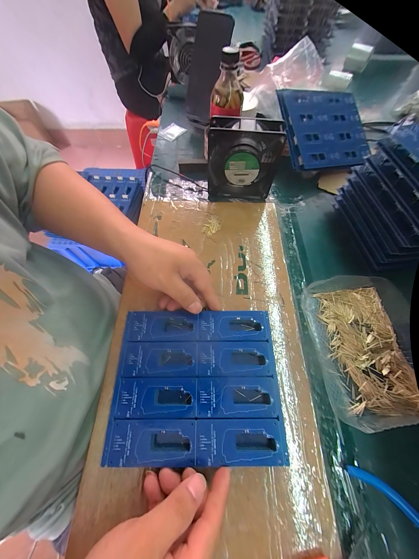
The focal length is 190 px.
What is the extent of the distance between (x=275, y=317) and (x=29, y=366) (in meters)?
0.292

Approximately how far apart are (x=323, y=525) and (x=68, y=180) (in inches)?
19.43

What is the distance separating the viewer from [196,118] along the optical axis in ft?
1.479

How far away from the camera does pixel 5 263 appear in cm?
16.9

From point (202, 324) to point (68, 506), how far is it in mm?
328

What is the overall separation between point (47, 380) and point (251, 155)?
1.339 feet

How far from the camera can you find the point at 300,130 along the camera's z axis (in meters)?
0.363

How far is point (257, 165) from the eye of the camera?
0.325 metres

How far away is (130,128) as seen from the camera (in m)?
1.055

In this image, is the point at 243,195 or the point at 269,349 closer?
the point at 269,349

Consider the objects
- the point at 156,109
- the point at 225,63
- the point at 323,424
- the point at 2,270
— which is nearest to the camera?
the point at 2,270

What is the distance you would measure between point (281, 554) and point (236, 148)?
491mm

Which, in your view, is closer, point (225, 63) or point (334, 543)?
point (334, 543)

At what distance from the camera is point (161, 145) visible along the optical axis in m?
0.465

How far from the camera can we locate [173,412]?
0.216 m

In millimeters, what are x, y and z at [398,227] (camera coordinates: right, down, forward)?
(261, -72, 266)

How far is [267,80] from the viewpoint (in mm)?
386

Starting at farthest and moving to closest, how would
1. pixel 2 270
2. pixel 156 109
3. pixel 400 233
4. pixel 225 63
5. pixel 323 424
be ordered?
pixel 156 109, pixel 225 63, pixel 400 233, pixel 323 424, pixel 2 270

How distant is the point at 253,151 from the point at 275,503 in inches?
17.88

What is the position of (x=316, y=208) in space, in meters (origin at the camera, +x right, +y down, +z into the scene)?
(0.210, -0.139, 0.377)

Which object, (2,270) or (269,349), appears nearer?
(2,270)

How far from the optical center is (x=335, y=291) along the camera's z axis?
0.968ft

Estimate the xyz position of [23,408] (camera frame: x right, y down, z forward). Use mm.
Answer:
(-181, 125, 187)
